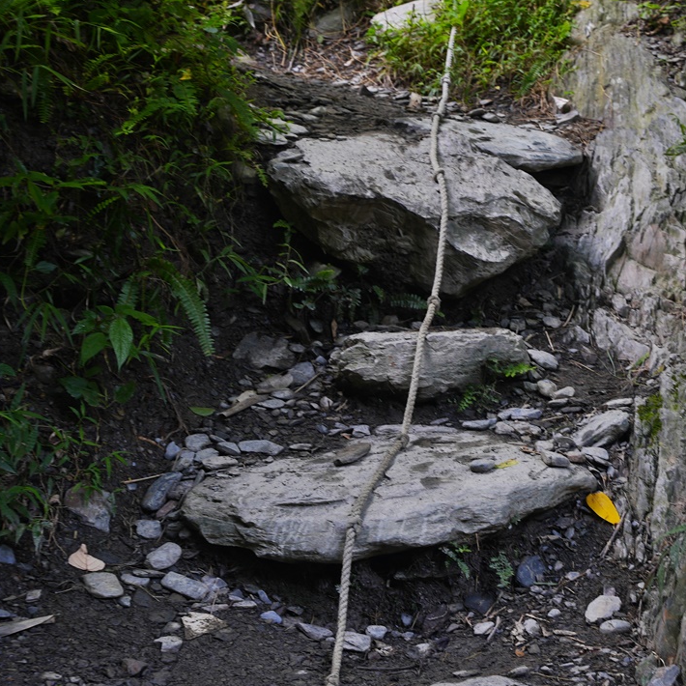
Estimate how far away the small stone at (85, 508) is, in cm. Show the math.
Edge pixels: (63, 501), (111, 513)
Physical size: about 16.9 cm
Size in pixels = sqrt((111 - 63)^2 + (513 - 501)^2) = 49 px
Focal length: about 860 px
Distance = focal length * physical size / size in pixels = 860 * 16.9 / 49 = 296.6 cm
